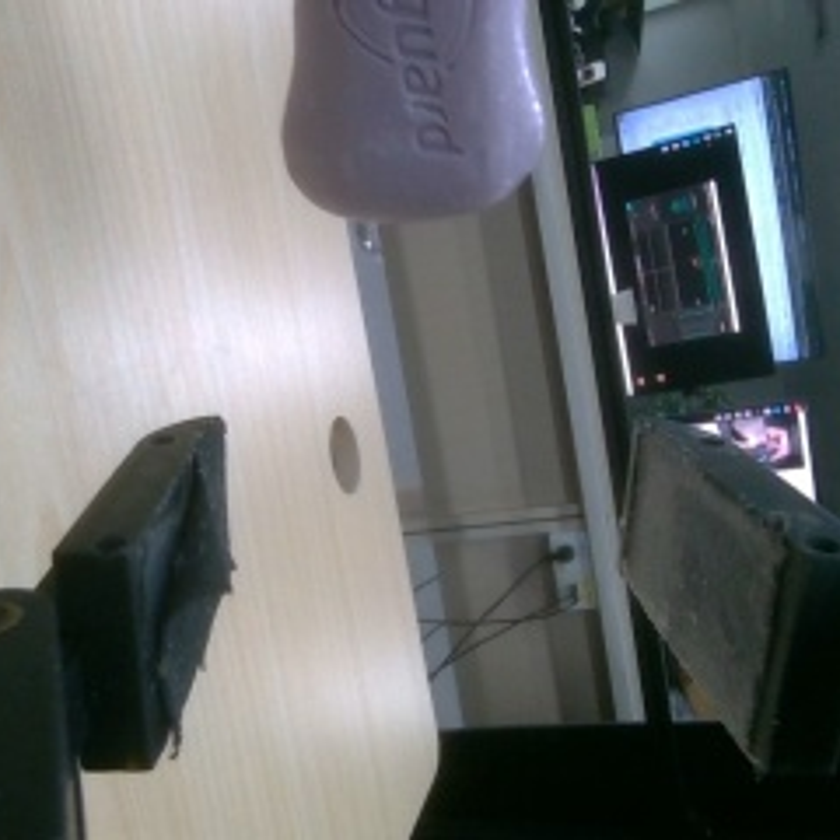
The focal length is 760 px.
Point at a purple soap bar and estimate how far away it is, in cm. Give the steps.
Position in the image: (411, 106)
Edge pixels: (288, 110), (540, 110)
Apparent size = 540 - 288 = 252 px
Real size ≈ 4.6 cm
Depth = focal length * real size / apparent size = 760 * 4.6 / 252 = 13.9 cm
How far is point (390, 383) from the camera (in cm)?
275.6
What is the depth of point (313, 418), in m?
0.450
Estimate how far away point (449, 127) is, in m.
0.136
